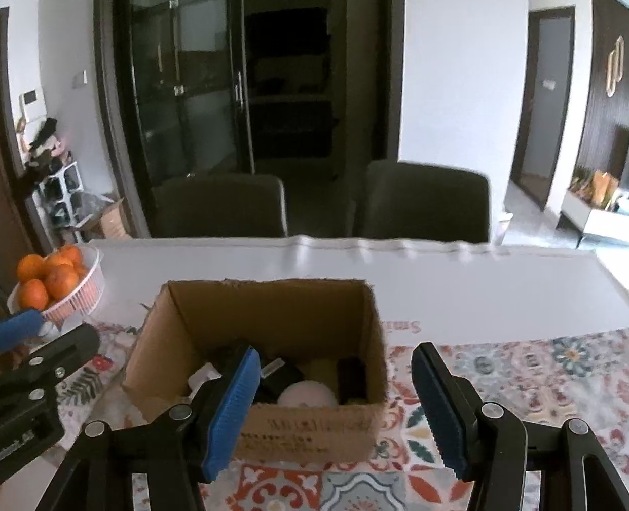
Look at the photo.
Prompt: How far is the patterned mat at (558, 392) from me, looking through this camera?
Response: 321 millimetres

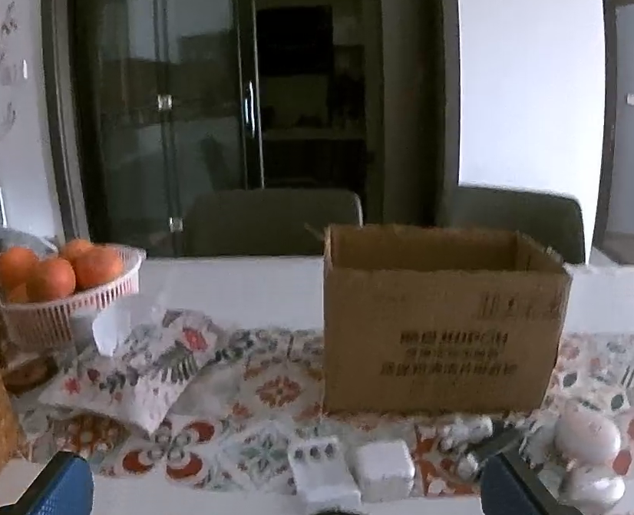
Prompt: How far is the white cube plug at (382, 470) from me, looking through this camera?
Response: 339 millimetres

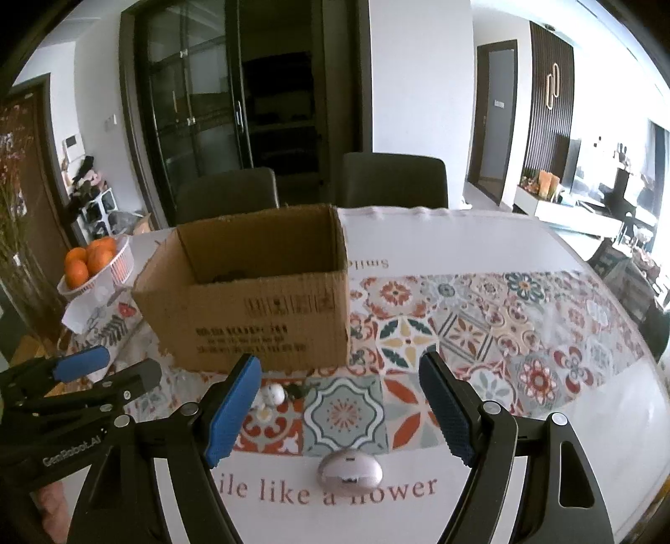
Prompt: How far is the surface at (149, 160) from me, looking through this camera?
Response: 1259 millimetres

